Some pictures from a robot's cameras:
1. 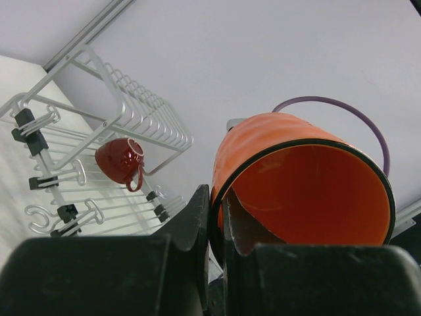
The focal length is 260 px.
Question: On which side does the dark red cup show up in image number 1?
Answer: left

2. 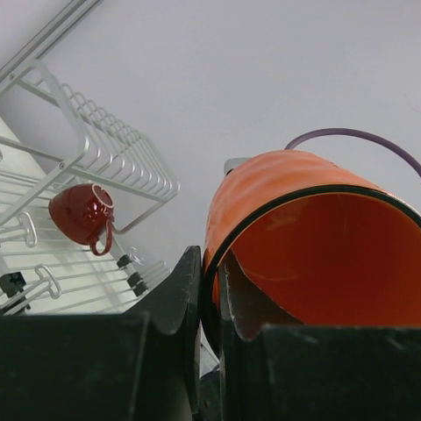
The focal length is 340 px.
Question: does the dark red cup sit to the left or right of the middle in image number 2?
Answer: left

